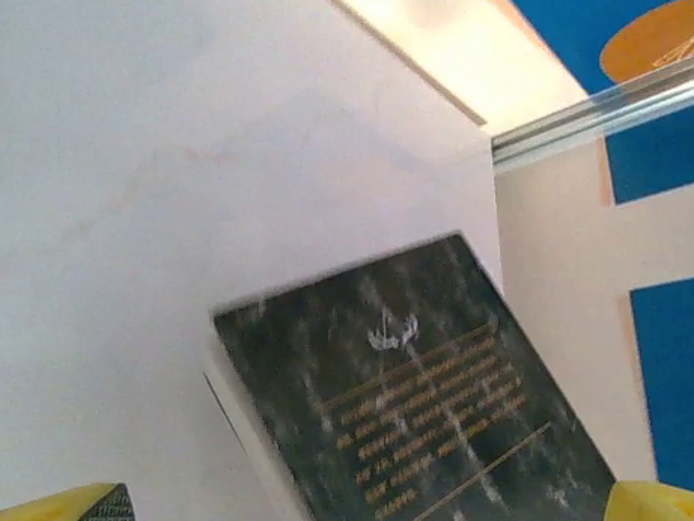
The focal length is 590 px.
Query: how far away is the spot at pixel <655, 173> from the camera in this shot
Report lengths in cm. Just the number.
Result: 71.1
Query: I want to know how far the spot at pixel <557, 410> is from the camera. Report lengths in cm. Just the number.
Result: 27.4
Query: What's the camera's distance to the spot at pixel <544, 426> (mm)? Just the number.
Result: 265
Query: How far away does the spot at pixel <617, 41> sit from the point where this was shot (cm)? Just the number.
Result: 65.6
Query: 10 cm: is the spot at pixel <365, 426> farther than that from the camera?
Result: Yes.
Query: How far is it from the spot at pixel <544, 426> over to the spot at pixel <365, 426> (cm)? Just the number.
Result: 9.2
